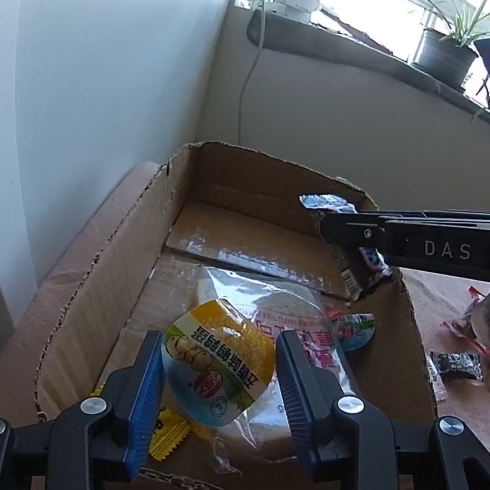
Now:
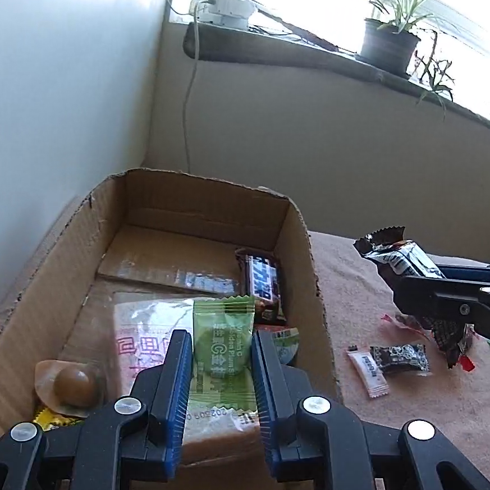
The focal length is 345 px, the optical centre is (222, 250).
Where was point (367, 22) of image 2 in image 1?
[428, 32]
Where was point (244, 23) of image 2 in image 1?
[306, 17]
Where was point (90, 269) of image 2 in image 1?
[159, 241]
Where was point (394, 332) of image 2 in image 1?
[450, 340]
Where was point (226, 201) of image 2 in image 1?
[302, 188]
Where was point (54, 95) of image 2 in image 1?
[133, 54]
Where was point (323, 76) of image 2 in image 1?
[383, 80]
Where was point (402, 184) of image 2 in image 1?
[446, 197]
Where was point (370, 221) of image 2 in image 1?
hidden
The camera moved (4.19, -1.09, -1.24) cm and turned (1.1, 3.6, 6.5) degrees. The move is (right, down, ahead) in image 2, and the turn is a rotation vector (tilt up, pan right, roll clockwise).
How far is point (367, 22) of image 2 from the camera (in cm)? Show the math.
In image 1: (428, 32)
Lens distortion: too large to triangulate
Depth: about 62.2 cm
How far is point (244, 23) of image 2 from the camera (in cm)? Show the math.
In image 1: (306, 17)
Lens distortion: too large to triangulate
Depth: about 67.3 cm
